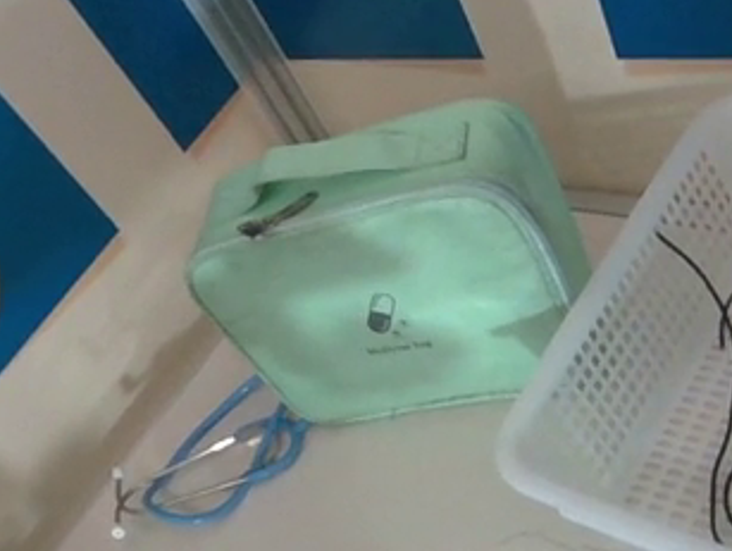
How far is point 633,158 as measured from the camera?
2.725 ft

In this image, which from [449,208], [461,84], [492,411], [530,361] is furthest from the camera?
[461,84]

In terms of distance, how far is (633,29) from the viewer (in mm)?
727

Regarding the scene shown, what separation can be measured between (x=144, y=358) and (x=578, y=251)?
1.651ft

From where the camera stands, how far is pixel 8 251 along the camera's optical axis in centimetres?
83.9

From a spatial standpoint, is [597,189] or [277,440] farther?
[597,189]

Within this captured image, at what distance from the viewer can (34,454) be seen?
889mm

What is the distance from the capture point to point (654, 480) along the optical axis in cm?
63.1

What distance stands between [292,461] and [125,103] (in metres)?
0.38

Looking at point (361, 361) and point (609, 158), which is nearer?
point (361, 361)

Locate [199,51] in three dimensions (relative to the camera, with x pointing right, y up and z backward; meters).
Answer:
(-0.170, 0.225, -0.959)

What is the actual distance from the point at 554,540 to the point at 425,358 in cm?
15.9

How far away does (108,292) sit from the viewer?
0.93 meters

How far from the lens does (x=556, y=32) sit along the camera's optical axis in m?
0.77

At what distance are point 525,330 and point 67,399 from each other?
19.03 inches

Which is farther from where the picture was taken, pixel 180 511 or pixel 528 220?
pixel 180 511

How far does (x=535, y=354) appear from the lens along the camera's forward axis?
0.68m

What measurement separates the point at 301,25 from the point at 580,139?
0.970ft

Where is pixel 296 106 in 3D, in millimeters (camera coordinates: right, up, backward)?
(-77, 181, -1034)

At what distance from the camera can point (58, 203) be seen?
869 mm

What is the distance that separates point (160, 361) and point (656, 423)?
1.750 ft

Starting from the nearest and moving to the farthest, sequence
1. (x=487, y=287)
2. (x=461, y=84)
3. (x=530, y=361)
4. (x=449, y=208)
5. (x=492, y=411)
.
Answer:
(x=449, y=208) < (x=487, y=287) < (x=530, y=361) < (x=492, y=411) < (x=461, y=84)

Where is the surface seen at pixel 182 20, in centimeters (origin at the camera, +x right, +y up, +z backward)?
(-18.2, 25.0, -93.9)
